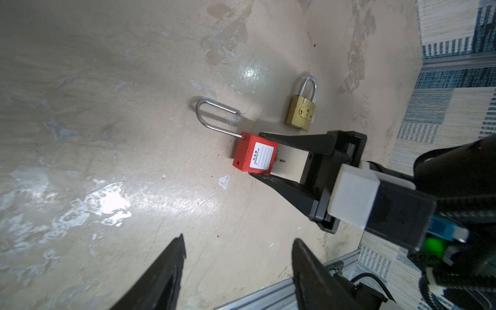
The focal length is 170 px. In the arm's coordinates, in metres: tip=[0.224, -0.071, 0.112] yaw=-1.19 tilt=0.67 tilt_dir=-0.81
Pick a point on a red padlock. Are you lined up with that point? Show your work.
Red padlock: at (243, 157)
Where the gripper would land if lowered vertically: (175, 184)
Gap right in the image ≈ 0.066 m
Gap up in the image ≈ 0.020 m
Image right, in the arm's axes = (cos(yaw), sin(yaw)) = (cos(-1.19), sin(-1.19)) = (0.372, -0.928)
Image up, in the arm's axes = (-sin(yaw), cos(yaw)) = (0.928, 0.372)
Move = gap right · image right + gap up · image up = 0.066 · (0.372, -0.928) + 0.020 · (0.928, 0.372) = (0.043, -0.054) m
New position = tip + move = (0.224, -0.071) + (0.043, -0.054) = (0.267, -0.125) m
Length of the move = √(0.043² + (-0.054)²) = 0.069 m
Lined up (within 0.02 m)? 0.069 ≥ 0.02, so no
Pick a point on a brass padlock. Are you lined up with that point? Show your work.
Brass padlock: at (300, 112)
Where the gripper would land if lowered vertically: (175, 184)
Gap right in the image ≈ 0.171 m
Gap up in the image ≈ 0.062 m
Image right, in the arm's axes = (cos(yaw), sin(yaw)) = (cos(-1.19), sin(-1.19)) = (0.372, -0.928)
Image up, in the arm's axes = (-sin(yaw), cos(yaw)) = (0.928, 0.372)
Move = gap right · image right + gap up · image up = 0.171 · (0.372, -0.928) + 0.062 · (0.928, 0.372) = (0.121, -0.136) m
New position = tip + move = (0.224, -0.071) + (0.121, -0.136) = (0.345, -0.207) m
Length of the move = √(0.121² + (-0.136)²) = 0.182 m
Lined up (within 0.02 m)? 0.182 ≥ 0.02, so no
